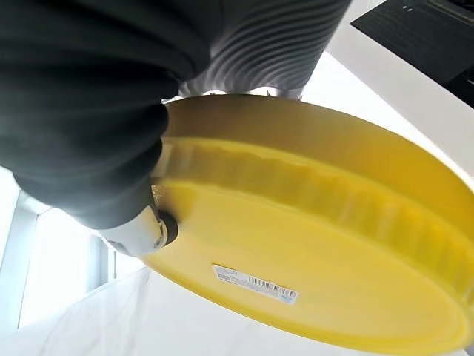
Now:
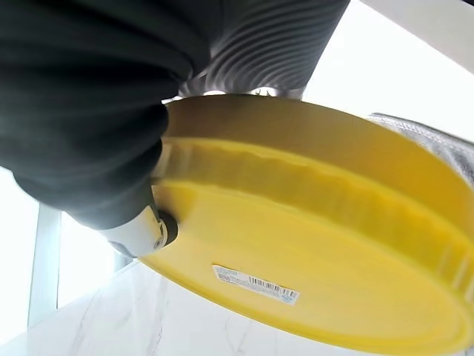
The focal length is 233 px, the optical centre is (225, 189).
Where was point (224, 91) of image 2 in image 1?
moved
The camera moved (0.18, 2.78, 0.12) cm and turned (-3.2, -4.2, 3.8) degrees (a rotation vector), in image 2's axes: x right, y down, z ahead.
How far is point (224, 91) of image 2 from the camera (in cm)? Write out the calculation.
Same point in image 1: it moved, so can't triangulate
Depth by eye: about 8.5 cm
